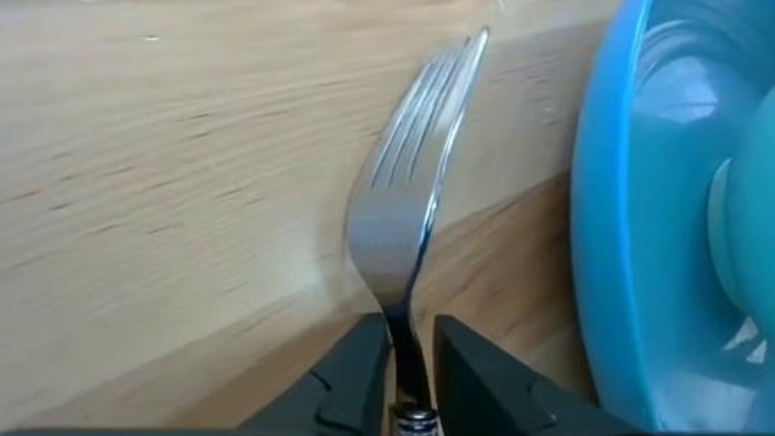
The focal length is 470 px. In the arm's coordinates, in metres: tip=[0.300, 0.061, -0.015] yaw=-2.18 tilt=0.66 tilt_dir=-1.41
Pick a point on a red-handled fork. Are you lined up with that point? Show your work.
Red-handled fork: pixel (412, 210)
Spot straight below the gripper: (415, 339)
Gap right in the image ≈ -0.003 m
Gap up in the image ≈ 0.030 m
Image right, in the arm's axes = (cos(yaw), sin(yaw)) = (cos(-2.18), sin(-2.18)) = (-0.572, -0.820)
Image up, in the arm's axes = (-sin(yaw), cos(yaw)) = (0.820, -0.572)
Move = gap right · image right + gap up · image up = -0.003 · (-0.572, -0.820) + 0.030 · (0.820, -0.572) = (0.026, -0.015) m
Goal = tip + move = (0.300, 0.061) + (0.026, -0.015) = (0.326, 0.046) m
Length of the move = √(0.026² + (-0.015)²) = 0.030 m
Lined up (within 0.02 m)? 0.030 ≥ 0.02, so no
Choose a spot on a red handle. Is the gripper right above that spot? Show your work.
Red handle: pixel (412, 420)
Spot straight below the gripper: (415, 339)
Gap right in the image ≈ -0.004 m
Gap up in the image ≈ -0.016 m
Image right, in the arm's axes = (cos(yaw), sin(yaw)) = (cos(-2.18), sin(-2.18)) = (-0.572, -0.820)
Image up, in the arm's axes = (-sin(yaw), cos(yaw)) = (0.820, -0.572)
Move = gap right · image right + gap up · image up = -0.004 · (-0.572, -0.820) + (-0.016) · (0.820, -0.572) = (-0.011, 0.012) m
Goal = tip + move = (0.300, 0.061) + (-0.011, 0.012) = (0.289, 0.073) m
Length of the move = √((-0.011)² + 0.012²) = 0.016 m
Lined up (within 0.02 m)? 0.016 < 0.02, so yes
